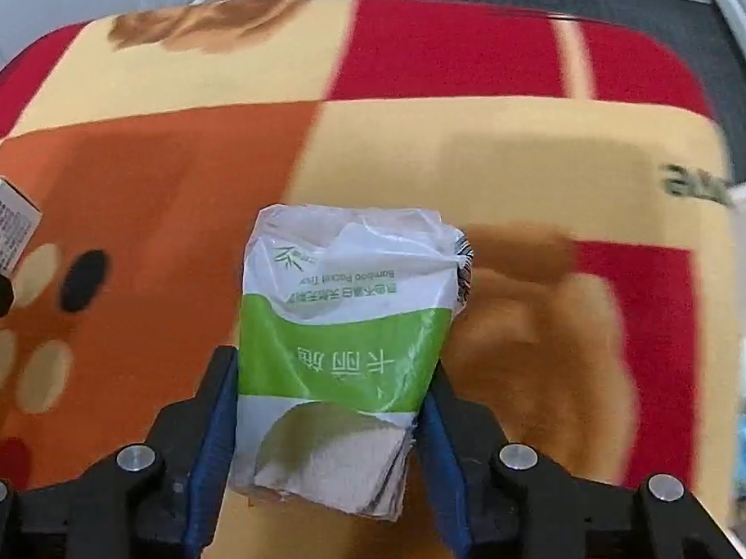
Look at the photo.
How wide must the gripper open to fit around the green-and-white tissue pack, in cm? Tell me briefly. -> Around 4.2 cm across.
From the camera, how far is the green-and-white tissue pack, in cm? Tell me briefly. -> Roughly 10.7 cm.
